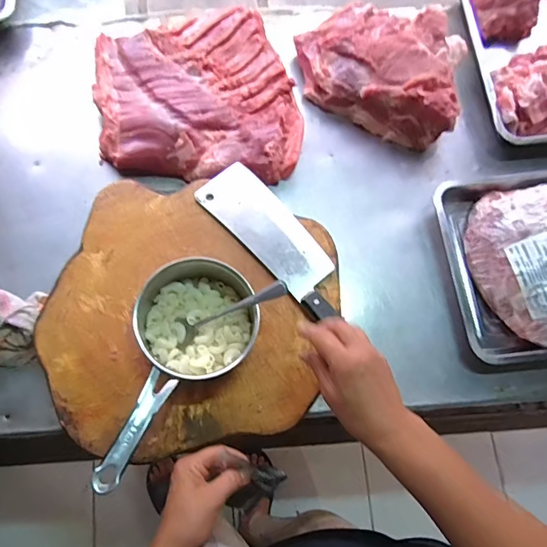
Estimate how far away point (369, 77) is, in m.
0.717
